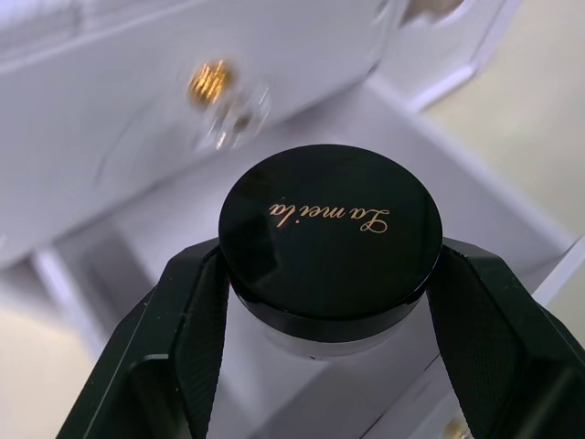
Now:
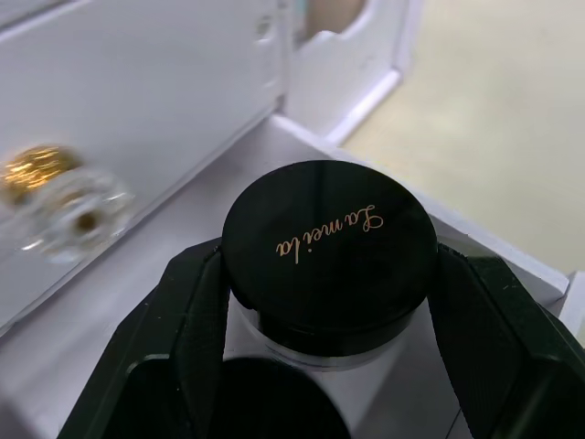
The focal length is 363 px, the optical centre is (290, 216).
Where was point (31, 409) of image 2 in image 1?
[143, 255]
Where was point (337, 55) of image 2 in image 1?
[428, 40]
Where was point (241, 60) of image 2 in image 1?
[360, 29]
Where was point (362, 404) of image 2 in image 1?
hidden
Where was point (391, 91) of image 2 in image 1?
[464, 83]
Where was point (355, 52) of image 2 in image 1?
[443, 40]
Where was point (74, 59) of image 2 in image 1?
out of view
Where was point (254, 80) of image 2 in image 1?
[363, 47]
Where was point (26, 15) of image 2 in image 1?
out of view
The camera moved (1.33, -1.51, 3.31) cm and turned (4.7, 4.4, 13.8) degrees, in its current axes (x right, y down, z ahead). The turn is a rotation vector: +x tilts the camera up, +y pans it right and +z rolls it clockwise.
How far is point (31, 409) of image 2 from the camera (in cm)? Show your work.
Match in image 1: (143, 255)
Lens distortion: small
With the camera's turn undone = (143, 255) rotated by (-4.7, -4.4, -13.8) degrees = (125, 326)
Parallax in x = 125 − 31 = 94 px
Pixels from centre = 125 − 290 = -165 px
Depth = (focal length × move right − pixels from centre × move ahead) ÷ parallax = (363 × 1.33 − (-165) × 3.31) ÷ 94 = (482.79 − (-546.15)) ÷ 94 = 1028.94 ÷ 94 = 10.9 cm
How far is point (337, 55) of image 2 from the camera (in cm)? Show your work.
Match in image 1: (428, 40)
Lens distortion: small
With the camera's turn undone = (428, 40) rotated by (-4.7, -4.4, -13.8) degrees = (353, 56)
Parallax in x = 353 − 337 = 16 px
Pixels from centre = 353 − 290 = 63 px
Depth = (focal length × move right − pixels from centre × move ahead) ÷ parallax = (363 × 1.33 − 63 × 3.31) ÷ 16 = (482.79 − 208.53) ÷ 16 = 274.26 ÷ 16 = 17.1 cm
